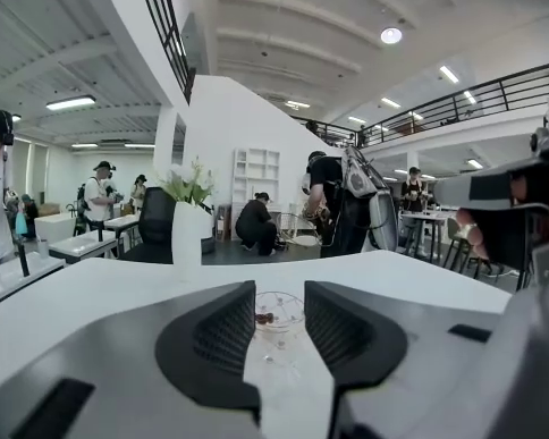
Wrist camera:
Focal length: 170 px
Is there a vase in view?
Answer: Yes.
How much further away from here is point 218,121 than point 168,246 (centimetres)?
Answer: Around 186 centimetres.
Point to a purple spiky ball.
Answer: I can't answer that: there isn't a purple spiky ball in the photo.
